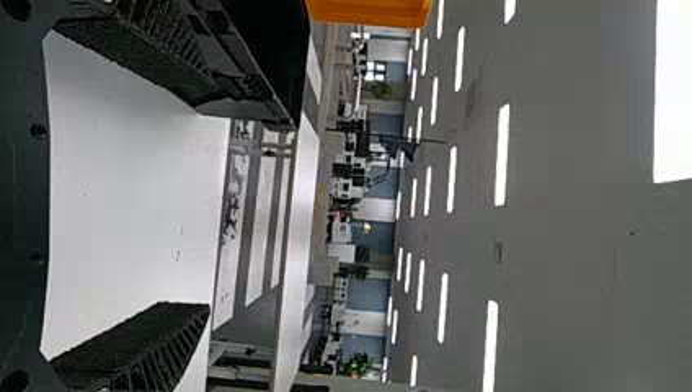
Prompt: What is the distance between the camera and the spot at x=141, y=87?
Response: About 0.39 m.

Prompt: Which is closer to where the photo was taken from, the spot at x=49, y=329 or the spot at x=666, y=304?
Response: The spot at x=49, y=329.

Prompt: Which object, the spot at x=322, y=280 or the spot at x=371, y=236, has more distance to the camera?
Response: The spot at x=371, y=236.

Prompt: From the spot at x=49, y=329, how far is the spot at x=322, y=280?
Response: About 6.74 m.

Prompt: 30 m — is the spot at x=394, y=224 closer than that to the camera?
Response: Yes.

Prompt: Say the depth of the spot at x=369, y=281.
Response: About 12.94 m.

